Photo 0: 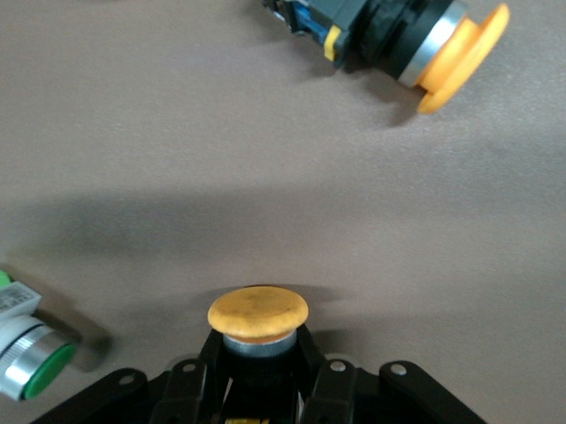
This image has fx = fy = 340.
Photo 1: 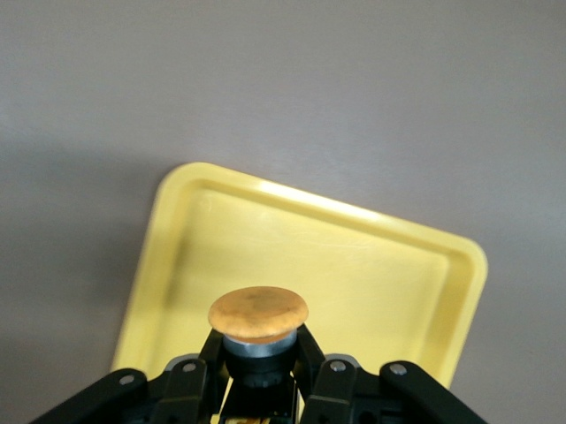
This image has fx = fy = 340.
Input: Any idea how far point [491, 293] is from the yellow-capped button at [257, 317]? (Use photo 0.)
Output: 3.9 inches
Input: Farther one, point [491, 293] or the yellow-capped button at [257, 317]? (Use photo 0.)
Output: point [491, 293]
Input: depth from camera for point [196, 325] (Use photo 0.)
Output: 6.2 inches
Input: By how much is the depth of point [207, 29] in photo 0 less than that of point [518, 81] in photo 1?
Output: 8.8 inches
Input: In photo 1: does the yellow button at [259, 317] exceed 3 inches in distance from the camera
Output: yep
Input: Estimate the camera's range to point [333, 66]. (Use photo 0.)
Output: 5.3 inches
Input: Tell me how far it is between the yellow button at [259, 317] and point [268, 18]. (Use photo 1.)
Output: 11.6 inches
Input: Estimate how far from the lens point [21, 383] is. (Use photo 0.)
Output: 5.1 inches
